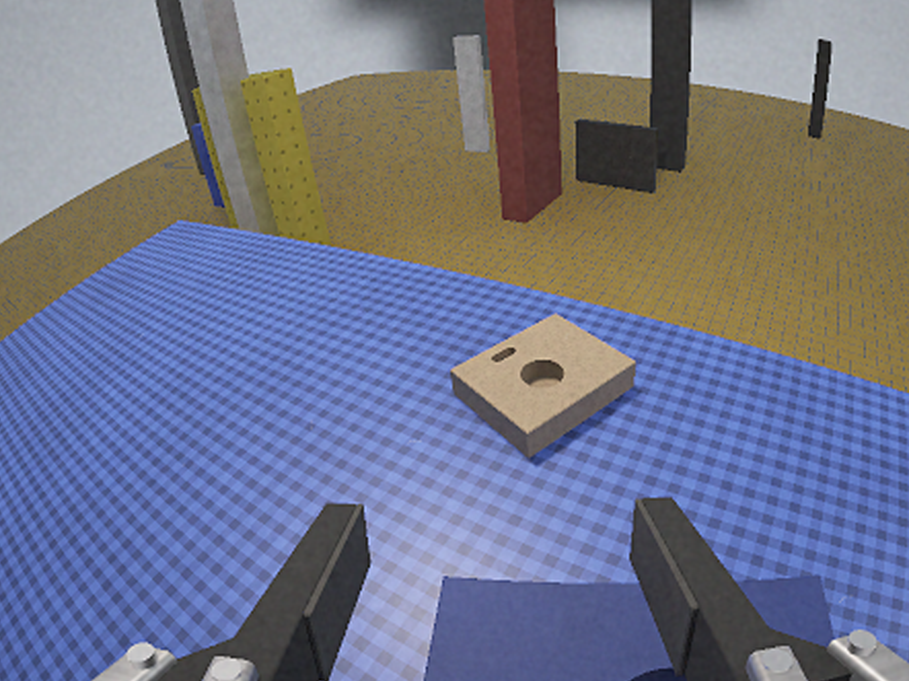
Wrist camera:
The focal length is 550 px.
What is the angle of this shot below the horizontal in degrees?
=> 36
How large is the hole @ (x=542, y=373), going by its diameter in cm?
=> 2
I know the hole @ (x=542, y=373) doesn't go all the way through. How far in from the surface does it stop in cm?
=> 1
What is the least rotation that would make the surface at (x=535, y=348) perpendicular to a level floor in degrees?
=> 89
